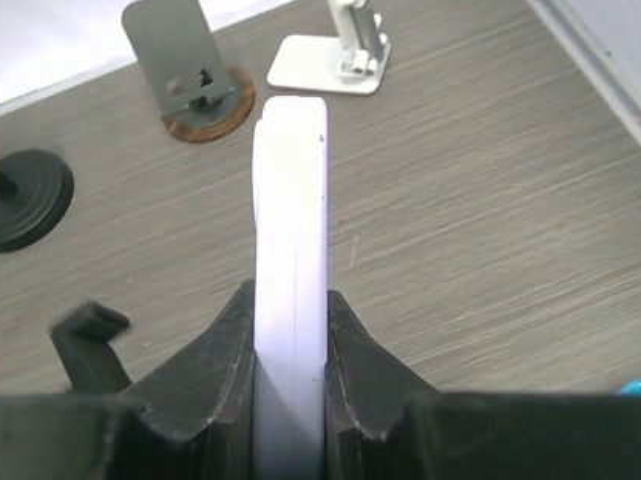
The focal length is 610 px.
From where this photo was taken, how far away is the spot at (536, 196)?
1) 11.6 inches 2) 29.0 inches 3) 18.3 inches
3) 18.3 inches
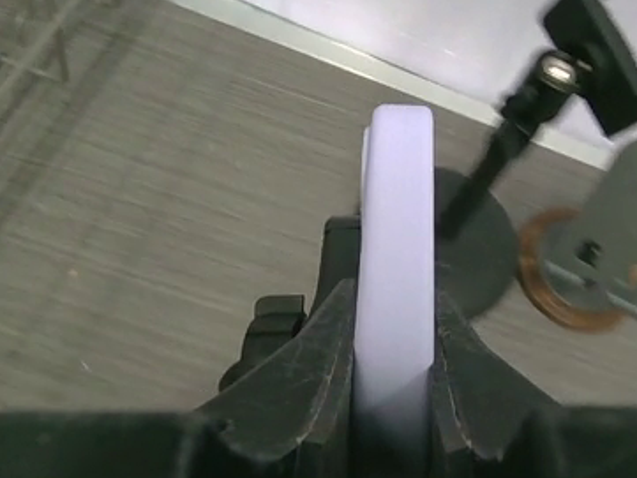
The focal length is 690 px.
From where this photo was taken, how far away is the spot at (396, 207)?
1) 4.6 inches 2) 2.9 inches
1) 4.6 inches
